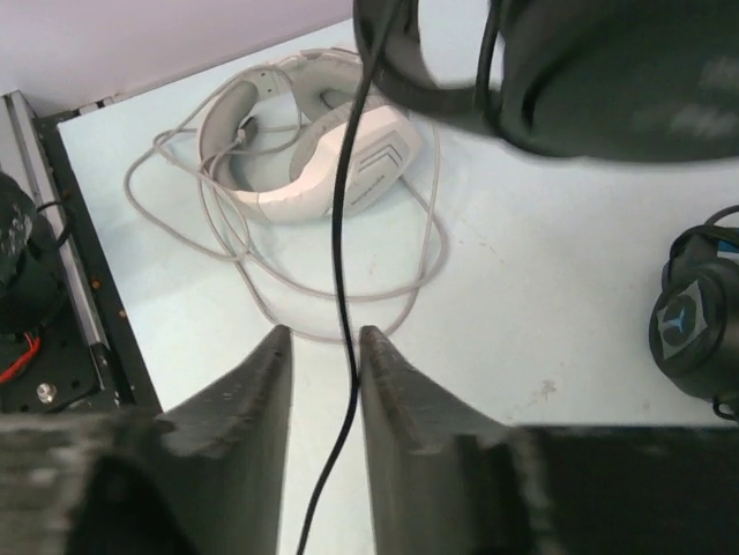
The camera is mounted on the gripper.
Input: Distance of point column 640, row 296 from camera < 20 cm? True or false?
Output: False
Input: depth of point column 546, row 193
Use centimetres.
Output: Approx. 49.5 cm
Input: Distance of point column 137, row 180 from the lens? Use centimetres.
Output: Approx. 48.7 cm
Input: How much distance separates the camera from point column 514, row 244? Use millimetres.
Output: Approx. 462 mm
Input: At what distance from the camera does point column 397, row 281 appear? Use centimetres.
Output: Approx. 43.8 cm
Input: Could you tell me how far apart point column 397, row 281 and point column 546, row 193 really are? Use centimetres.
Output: Approx. 17.8 cm
